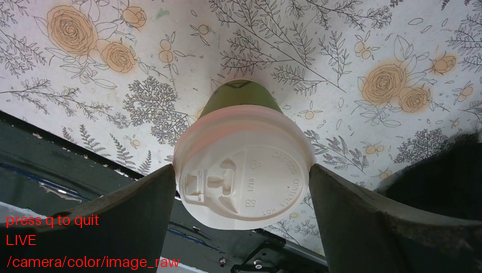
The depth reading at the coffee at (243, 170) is 14 cm.
